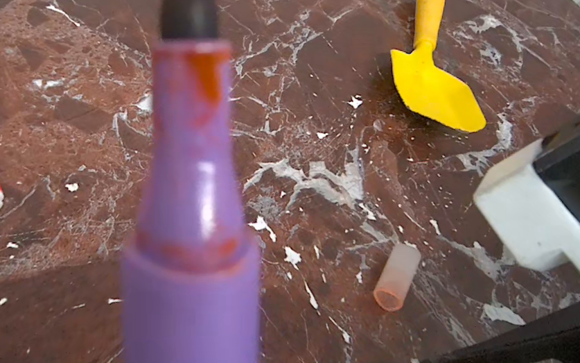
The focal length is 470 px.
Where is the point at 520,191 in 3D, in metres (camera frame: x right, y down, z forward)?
(0.065, 0.002, 0.155)

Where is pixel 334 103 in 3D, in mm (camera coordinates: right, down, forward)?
(29, -55, 357)

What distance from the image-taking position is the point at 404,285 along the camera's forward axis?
0.953 ft

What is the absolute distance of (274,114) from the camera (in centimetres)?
32.5

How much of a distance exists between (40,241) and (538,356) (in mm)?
224

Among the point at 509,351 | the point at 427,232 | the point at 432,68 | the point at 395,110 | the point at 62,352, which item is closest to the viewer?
the point at 62,352

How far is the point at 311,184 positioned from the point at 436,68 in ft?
0.596

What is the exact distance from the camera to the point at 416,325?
282mm

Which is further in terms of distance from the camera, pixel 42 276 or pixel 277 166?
pixel 277 166

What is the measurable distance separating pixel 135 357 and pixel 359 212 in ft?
0.889

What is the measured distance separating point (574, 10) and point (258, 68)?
0.449m

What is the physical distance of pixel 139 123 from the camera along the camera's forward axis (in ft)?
0.898

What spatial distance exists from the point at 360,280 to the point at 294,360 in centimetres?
6.4

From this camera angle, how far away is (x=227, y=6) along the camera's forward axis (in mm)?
368

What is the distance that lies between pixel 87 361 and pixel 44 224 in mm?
67

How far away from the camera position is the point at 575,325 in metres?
0.213

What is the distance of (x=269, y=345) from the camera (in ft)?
0.786

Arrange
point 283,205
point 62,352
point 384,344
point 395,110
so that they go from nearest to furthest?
point 62,352, point 384,344, point 283,205, point 395,110

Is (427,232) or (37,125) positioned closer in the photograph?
(37,125)

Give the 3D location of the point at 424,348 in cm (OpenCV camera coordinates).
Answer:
(6.7, 8.3, 27.7)

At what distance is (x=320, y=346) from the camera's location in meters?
0.250

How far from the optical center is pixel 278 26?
14.99 inches

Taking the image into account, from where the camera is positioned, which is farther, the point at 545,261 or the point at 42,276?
the point at 42,276
